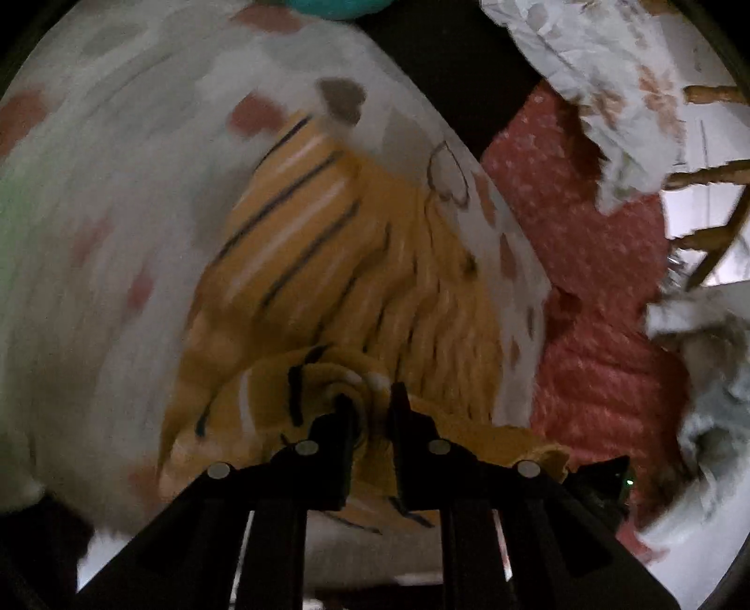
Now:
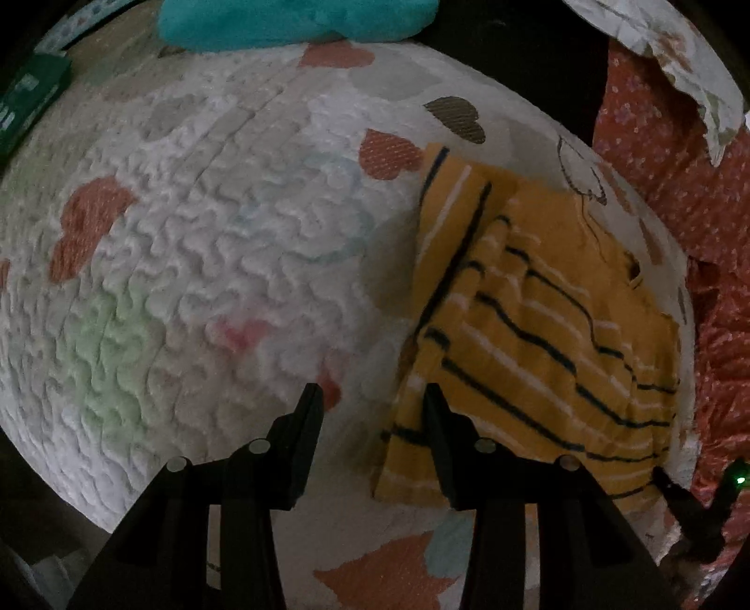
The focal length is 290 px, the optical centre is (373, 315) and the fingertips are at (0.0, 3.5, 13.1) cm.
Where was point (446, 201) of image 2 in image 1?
[283, 163]
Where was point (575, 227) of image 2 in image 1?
[410, 215]
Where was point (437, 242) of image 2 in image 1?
[253, 197]
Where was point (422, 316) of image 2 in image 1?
[218, 255]
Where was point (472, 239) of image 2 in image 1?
[281, 201]
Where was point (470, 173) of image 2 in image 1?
[317, 145]
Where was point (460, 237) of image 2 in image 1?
[273, 197]
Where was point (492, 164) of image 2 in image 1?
[353, 146]
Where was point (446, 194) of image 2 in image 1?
[285, 157]
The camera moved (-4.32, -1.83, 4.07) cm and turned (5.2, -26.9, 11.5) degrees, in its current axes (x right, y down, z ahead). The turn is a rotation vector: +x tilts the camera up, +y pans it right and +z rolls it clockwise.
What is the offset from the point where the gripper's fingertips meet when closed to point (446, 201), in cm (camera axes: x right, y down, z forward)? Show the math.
In image 1: (283, 163)
Lens distortion: too large to triangulate
Estimated depth ≈ 18.2 cm
Right of the camera ≈ 5.0 cm
Down from the camera ≈ -7.8 cm
Offset = (right, down, depth) - fingertips = (5.0, -7.8, 18.2) - (0.0, 3.5, 13.1) = (5.0, -11.3, 5.1) cm
Between the fingers? no
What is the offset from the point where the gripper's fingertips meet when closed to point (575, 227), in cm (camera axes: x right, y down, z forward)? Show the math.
In image 1: (410, 215)
Lens distortion: too large to triangulate
Estimated depth ≈ 21.3 cm
Right of the camera ≈ 18.9 cm
Down from the camera ≈ -8.2 cm
Offset = (right, down, depth) - fingertips = (18.9, -8.2, 21.3) - (0.0, 3.5, 13.1) = (18.9, -11.7, 8.2) cm
Between the fingers? no
